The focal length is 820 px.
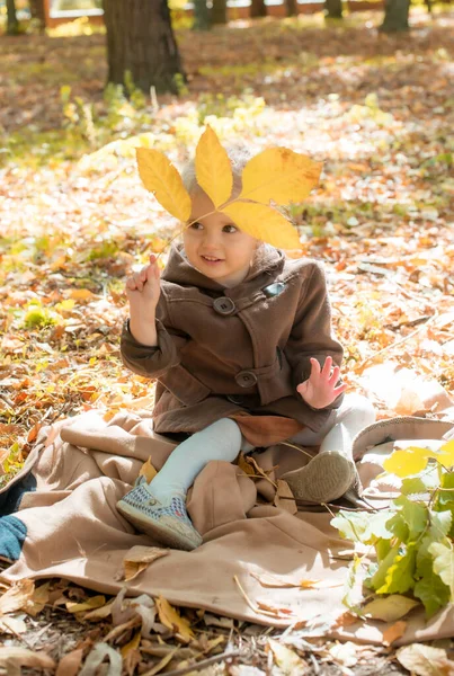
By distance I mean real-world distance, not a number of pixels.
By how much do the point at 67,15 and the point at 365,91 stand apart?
16815 mm

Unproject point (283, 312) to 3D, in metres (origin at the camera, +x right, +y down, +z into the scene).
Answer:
(0.18, -0.08, 2.70)

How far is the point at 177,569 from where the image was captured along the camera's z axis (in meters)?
2.20

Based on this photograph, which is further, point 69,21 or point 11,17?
point 69,21

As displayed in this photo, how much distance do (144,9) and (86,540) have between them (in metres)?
7.46

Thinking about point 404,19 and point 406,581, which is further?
point 404,19

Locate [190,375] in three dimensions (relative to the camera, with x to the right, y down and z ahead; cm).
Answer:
(-12, 13, 274)

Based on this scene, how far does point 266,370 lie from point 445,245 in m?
2.54

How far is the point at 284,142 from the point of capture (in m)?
7.02

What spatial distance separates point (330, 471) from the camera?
2.48 m

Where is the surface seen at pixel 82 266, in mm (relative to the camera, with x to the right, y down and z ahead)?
(-823, -408, 4691)

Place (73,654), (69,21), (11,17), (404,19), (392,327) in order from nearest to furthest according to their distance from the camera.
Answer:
(73,654)
(392,327)
(404,19)
(11,17)
(69,21)

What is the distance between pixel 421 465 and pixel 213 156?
3.11 feet

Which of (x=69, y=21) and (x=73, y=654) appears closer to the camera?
(x=73, y=654)

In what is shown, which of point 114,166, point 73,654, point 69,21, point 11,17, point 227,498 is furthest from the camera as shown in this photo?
point 69,21

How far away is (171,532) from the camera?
90.7 inches

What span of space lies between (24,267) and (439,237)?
247 centimetres

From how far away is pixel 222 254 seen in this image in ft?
8.14

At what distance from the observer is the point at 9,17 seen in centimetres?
1880

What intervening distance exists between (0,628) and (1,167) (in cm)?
533

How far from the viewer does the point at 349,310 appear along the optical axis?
404cm

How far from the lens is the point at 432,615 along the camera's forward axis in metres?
1.97

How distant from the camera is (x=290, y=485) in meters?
2.62
